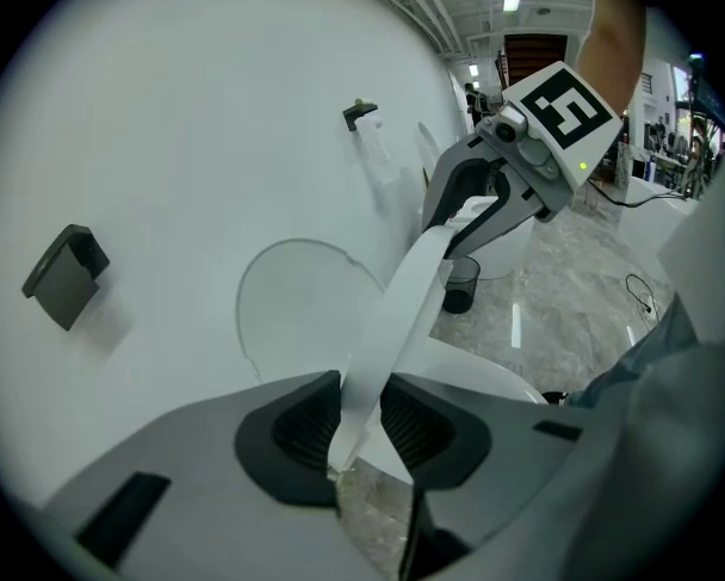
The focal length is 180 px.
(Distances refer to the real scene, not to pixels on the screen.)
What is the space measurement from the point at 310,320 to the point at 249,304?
0.116 m

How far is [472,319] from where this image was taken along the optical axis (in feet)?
3.047

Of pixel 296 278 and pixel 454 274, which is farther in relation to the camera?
pixel 454 274

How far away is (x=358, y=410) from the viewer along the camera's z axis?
93 mm

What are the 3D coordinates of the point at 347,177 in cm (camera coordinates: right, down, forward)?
(-6.4, -49.6, 70.4)

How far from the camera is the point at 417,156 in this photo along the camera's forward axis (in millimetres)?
1230

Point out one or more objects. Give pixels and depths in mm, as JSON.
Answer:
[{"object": "toilet seat", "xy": [407, 300], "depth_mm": 102}]

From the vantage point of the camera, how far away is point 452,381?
16.88 inches

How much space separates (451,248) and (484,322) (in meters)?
0.964

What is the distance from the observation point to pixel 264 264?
266 millimetres

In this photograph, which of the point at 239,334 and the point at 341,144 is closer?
the point at 239,334

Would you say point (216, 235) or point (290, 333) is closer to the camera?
point (290, 333)

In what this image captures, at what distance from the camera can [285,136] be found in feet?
1.477

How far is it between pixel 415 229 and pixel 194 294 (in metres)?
1.404

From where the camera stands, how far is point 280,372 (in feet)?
0.929

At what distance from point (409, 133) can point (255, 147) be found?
123.9 cm

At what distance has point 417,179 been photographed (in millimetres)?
1275

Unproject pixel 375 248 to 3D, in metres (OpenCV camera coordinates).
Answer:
(0.068, -0.227, 0.957)
